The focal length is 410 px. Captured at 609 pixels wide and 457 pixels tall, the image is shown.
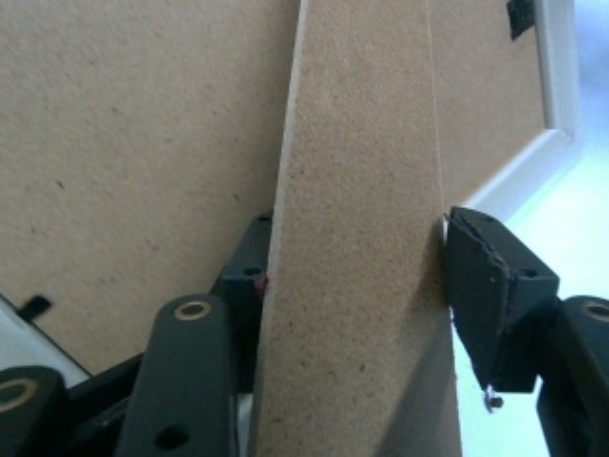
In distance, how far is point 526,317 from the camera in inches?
2.85

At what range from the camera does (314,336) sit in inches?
3.06

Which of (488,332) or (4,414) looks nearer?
(4,414)

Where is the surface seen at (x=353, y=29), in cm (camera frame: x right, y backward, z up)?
(1.3, -10.6, 5.2)

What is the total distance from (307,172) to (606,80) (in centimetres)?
25.8

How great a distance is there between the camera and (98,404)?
0.213 feet

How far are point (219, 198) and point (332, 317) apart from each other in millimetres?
55

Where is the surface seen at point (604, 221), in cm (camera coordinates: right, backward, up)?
(14.9, -19.4, 0.3)

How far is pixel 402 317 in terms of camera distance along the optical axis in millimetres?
86

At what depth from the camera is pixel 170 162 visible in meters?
0.125

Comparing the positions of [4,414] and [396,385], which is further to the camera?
[396,385]

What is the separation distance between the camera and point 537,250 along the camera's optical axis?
188 millimetres

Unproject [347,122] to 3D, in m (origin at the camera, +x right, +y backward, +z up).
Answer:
(0.010, -0.096, 0.025)

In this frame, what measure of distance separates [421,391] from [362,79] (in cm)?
7.3

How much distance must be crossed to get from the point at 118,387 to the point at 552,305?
2.95 inches

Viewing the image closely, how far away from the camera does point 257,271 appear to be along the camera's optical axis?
0.269 feet

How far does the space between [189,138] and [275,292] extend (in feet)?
0.227

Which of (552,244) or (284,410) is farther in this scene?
(552,244)

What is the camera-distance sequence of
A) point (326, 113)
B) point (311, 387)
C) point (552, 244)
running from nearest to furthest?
1. point (311, 387)
2. point (326, 113)
3. point (552, 244)

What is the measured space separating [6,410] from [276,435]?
0.124 ft

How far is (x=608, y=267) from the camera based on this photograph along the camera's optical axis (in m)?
0.181

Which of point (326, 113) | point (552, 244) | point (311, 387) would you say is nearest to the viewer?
point (311, 387)

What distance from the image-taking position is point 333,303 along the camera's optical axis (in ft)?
0.266
